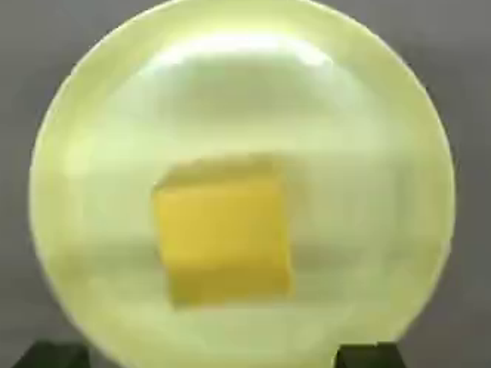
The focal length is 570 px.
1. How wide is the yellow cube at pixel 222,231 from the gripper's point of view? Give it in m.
Roughly 0.050 m
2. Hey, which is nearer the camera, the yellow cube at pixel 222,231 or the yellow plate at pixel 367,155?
The yellow cube
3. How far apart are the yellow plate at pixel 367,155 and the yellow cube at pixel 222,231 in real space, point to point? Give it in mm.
Roughly 78 mm
